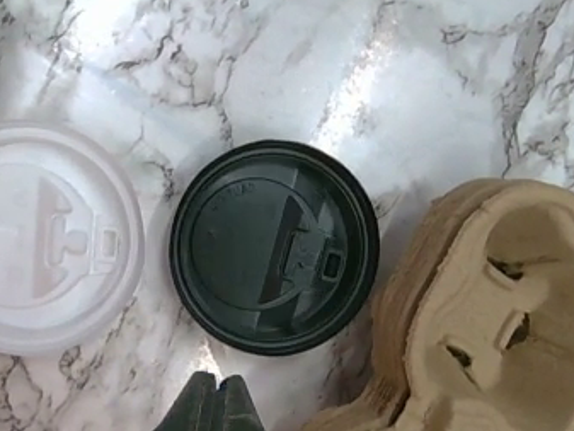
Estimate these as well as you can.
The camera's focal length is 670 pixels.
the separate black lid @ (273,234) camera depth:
0.30 metres
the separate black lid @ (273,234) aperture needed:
0.09 metres
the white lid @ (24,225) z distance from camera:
0.28 metres
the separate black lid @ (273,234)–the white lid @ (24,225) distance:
0.11 metres
